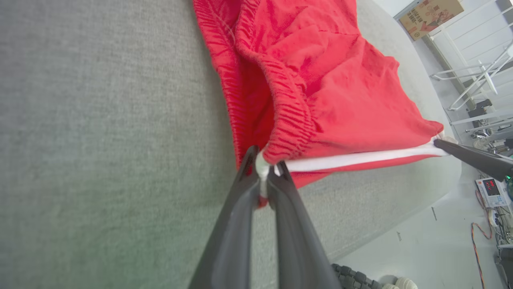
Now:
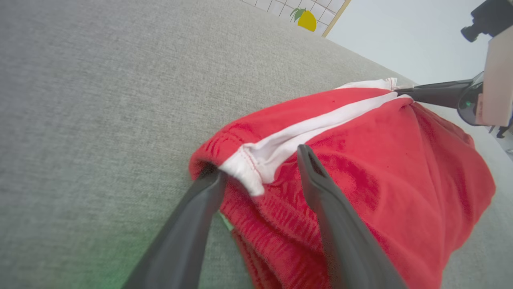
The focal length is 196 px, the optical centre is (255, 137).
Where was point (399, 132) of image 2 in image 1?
out of view
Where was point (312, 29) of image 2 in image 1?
out of view
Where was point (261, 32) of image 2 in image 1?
out of view
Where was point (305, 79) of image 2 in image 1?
out of view
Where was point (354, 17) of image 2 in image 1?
out of view
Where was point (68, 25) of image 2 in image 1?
out of view
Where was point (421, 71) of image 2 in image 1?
out of view
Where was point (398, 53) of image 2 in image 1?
out of view
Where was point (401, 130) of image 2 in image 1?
out of view
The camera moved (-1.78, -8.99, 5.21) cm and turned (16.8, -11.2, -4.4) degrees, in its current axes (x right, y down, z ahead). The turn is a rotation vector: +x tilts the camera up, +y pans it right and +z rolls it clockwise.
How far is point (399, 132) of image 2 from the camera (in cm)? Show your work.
In image 1: out of view, so can't triangulate
Depth: about 18.5 cm
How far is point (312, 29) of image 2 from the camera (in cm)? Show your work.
In image 1: out of view, so can't triangulate
Depth: about 75.6 cm
